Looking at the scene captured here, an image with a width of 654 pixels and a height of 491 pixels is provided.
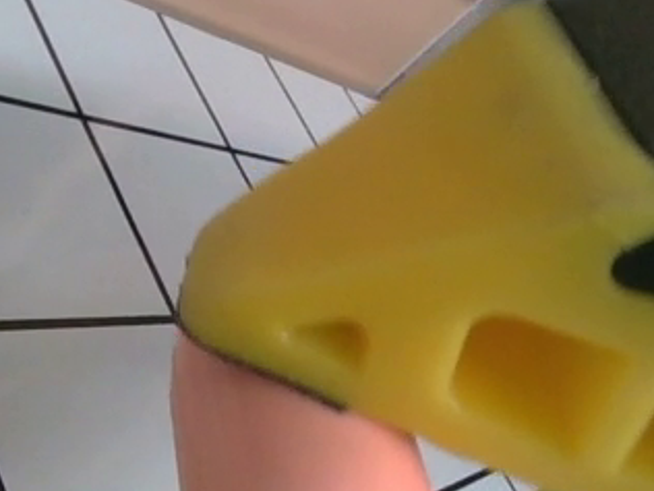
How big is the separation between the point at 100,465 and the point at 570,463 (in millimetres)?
207

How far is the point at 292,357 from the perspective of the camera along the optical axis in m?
0.062

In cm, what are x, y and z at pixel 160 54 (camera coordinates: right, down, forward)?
(-8.8, -10.0, 43.4)

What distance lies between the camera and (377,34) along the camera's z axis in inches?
26.44

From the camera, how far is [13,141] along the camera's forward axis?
0.301 m

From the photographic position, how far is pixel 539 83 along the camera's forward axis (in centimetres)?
6.4

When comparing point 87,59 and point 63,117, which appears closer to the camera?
point 63,117

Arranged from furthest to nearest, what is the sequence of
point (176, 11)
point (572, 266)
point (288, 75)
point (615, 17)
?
1. point (288, 75)
2. point (176, 11)
3. point (615, 17)
4. point (572, 266)

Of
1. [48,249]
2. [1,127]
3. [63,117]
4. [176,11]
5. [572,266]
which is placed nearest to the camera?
[572,266]

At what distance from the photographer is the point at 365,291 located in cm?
5.7

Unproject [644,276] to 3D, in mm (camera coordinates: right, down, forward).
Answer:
(19, 2, 50)

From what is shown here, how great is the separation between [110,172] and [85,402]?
0.117m

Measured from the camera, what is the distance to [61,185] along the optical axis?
0.307m

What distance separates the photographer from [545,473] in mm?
61

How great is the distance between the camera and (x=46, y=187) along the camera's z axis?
0.300m

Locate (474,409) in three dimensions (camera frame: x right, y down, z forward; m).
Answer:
(0.011, 0.012, 0.060)

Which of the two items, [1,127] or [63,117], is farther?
[63,117]

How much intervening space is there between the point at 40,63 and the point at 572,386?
32.9 centimetres

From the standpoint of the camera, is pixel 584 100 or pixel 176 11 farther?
pixel 176 11

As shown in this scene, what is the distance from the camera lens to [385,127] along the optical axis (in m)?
0.070

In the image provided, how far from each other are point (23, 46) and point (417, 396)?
0.327 metres

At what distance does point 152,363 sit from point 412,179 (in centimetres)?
23.8

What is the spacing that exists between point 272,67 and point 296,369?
49.7 centimetres
